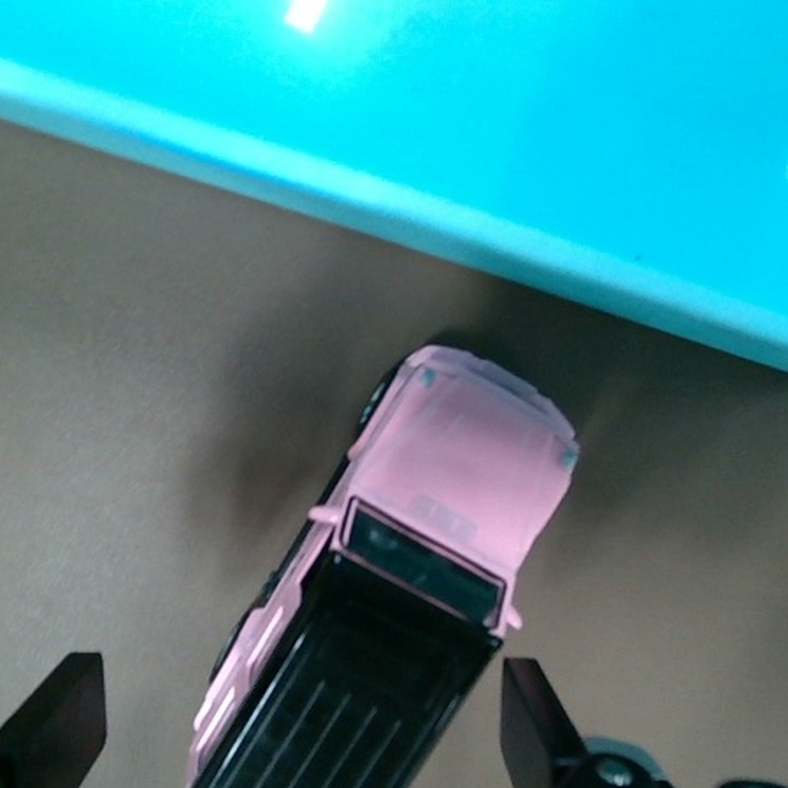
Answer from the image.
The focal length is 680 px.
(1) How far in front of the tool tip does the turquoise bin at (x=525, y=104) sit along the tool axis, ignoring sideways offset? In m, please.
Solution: 0.030
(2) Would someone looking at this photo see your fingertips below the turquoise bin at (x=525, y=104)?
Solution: yes
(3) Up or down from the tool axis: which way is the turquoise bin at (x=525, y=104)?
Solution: up
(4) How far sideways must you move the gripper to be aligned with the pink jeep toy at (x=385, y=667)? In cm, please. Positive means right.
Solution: +1.7
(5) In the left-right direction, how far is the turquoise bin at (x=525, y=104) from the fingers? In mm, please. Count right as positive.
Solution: +56
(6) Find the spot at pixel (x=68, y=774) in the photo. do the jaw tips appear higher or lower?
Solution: higher
